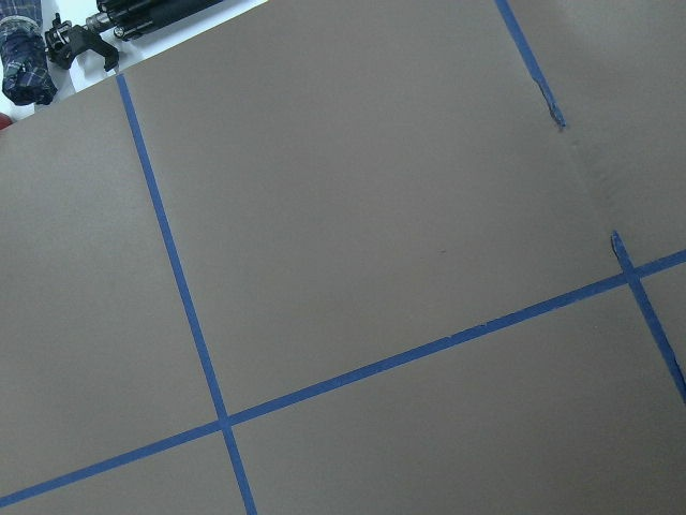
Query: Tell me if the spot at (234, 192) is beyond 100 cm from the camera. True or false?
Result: False
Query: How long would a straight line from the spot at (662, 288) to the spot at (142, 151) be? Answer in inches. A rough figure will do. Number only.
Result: 21
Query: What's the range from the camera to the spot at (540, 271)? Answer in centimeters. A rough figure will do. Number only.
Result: 45
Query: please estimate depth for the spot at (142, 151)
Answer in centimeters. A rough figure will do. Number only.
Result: 55
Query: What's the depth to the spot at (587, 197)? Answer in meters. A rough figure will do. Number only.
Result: 0.45
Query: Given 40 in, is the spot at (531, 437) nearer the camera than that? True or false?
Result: True
